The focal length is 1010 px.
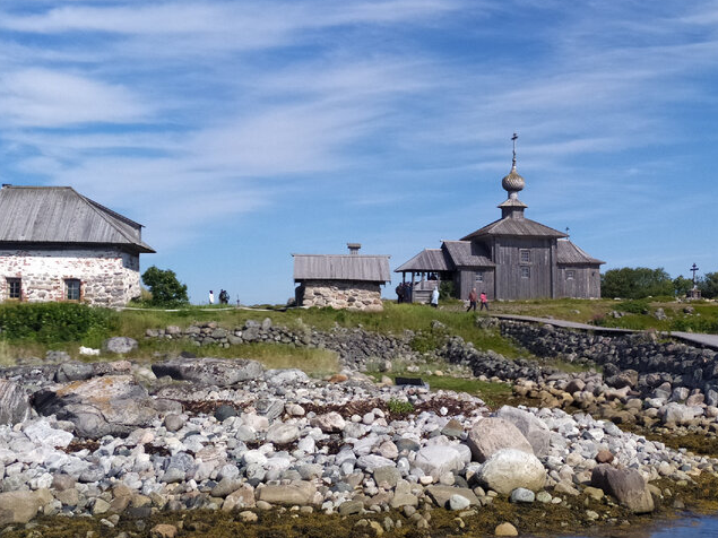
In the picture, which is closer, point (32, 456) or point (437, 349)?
point (32, 456)

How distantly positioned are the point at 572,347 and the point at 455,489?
2550 cm

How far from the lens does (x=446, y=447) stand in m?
16.5

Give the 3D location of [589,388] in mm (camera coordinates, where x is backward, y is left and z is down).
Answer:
(-30596, -7030, 3638)

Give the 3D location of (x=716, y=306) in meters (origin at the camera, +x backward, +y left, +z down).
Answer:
(-49.36, -17.75, 1.91)

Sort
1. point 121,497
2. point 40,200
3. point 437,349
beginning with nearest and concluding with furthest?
1. point 121,497
2. point 437,349
3. point 40,200

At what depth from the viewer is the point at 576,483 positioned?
52.8 ft

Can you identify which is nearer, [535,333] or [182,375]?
[182,375]

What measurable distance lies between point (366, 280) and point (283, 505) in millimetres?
38997

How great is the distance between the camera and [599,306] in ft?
178

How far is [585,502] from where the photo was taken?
15237 millimetres

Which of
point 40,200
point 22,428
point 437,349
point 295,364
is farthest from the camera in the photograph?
point 40,200

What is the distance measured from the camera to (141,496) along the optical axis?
47.9 feet

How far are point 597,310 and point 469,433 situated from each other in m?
37.1

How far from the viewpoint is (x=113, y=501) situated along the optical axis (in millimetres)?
14370

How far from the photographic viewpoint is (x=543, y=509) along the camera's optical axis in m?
14.9

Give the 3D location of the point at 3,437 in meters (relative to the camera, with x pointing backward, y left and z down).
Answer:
(-17.37, 5.88, 2.80)

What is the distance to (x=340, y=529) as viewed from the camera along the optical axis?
13.7m

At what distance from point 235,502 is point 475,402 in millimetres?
10573

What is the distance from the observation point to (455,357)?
1648 inches

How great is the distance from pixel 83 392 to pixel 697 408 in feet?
47.8

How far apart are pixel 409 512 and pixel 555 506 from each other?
7.65ft
